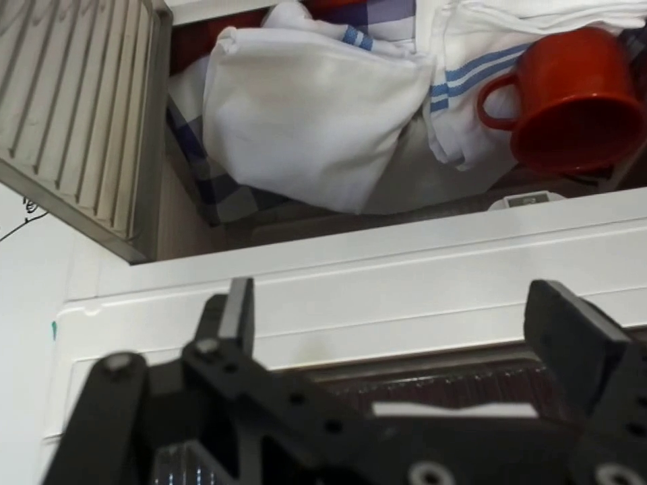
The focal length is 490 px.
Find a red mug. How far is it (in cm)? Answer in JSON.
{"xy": [576, 95], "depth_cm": 33.6}
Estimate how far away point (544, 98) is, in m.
0.35
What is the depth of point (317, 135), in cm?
40.1
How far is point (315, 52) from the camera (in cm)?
34.9
